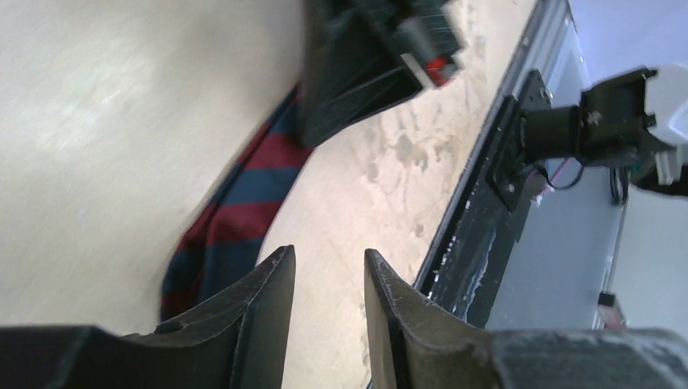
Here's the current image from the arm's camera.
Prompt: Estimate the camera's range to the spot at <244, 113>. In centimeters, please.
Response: I'd say 22.1 centimeters.

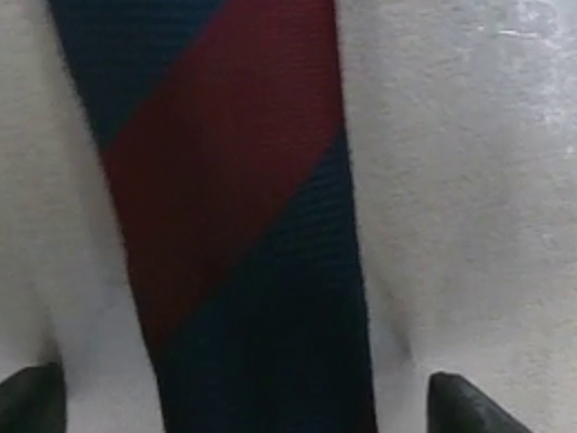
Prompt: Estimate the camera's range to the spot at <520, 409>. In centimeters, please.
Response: I'd say 16.9 centimeters.

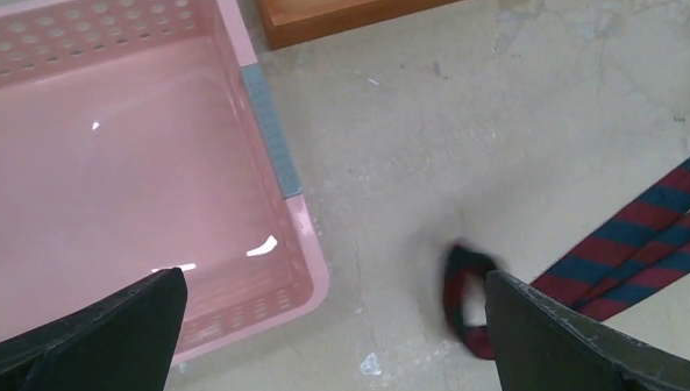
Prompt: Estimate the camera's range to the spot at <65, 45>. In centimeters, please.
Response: I'd say 31.7 centimeters.

